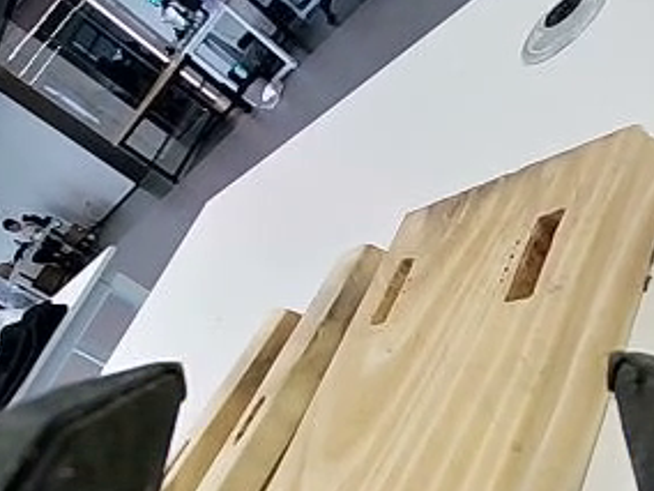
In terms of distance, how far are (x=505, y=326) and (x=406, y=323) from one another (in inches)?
2.51

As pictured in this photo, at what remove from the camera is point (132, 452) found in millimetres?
86

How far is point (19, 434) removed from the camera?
0.239 feet

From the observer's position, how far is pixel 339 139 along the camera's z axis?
24.15 inches

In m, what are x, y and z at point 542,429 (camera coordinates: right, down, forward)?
(0.060, 0.052, 0.186)

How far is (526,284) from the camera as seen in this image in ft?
0.769

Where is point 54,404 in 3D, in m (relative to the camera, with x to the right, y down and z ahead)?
(-0.030, 0.018, 0.080)

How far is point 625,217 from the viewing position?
0.217m

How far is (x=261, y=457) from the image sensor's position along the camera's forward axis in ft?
1.071

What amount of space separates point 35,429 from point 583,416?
15.9 cm

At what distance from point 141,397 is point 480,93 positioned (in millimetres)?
376

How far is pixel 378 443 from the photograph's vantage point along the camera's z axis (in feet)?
0.789

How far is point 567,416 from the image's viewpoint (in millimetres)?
189

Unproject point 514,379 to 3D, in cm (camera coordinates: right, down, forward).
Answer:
(5.5, 4.0, 19.9)

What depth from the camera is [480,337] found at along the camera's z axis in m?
0.228
